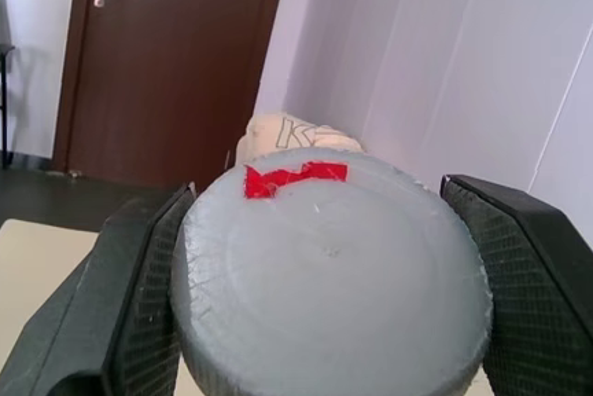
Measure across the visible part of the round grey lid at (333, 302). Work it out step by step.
Actual size ≈ 4.5 cm
Endpoints: (172, 302), (490, 302)
Apparent size = 490 − 172 = 318 px
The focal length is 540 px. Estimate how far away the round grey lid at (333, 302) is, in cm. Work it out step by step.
Distance = focal length × actual size / apparent size = 540 × 4.5 / 318 = 7.6 cm
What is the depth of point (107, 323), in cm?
6.2
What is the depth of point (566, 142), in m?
0.889
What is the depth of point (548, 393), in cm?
6.7
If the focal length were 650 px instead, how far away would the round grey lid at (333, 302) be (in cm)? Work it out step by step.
Distance = focal length × actual size / apparent size = 650 × 4.5 / 318 = 9.2 cm
